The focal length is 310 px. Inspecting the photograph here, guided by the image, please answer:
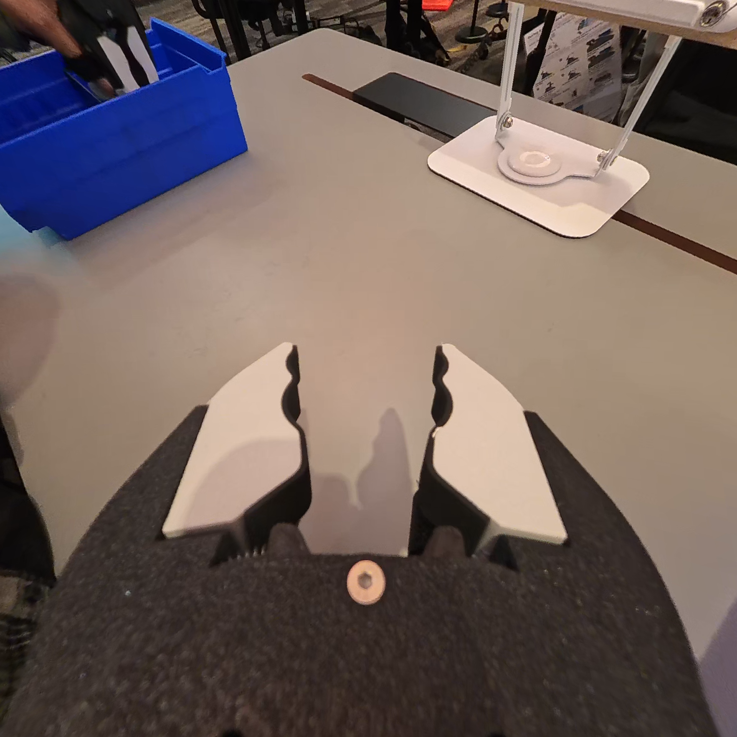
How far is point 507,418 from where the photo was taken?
88mm

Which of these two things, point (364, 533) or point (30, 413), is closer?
point (364, 533)

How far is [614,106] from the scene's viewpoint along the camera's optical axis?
4.188 ft

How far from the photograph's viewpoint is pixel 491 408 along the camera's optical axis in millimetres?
91

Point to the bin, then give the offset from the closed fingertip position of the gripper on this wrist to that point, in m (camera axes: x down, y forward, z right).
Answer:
(119, 159), offset (-0.232, 0.213, -0.288)

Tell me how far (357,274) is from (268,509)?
0.291 metres

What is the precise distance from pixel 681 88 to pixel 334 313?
101.9cm

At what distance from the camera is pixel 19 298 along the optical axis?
13.41 inches

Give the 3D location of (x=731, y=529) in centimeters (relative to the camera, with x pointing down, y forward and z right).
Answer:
(10.5, 20.0, 23.5)

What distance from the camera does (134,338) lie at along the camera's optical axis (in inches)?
11.99

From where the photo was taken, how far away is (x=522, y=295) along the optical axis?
0.981ft

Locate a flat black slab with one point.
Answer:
[419, 103]

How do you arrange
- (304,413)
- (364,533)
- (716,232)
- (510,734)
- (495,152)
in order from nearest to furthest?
(510,734), (364,533), (304,413), (716,232), (495,152)

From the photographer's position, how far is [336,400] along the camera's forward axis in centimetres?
26.1

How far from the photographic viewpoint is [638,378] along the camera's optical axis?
0.252 metres

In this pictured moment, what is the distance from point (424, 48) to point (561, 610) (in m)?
3.050

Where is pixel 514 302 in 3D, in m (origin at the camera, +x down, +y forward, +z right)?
(-0.063, 0.296, 0.140)

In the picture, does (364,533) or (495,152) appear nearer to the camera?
(364,533)

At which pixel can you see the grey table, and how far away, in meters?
(359, 239), 0.350 meters

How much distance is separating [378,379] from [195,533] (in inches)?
8.41
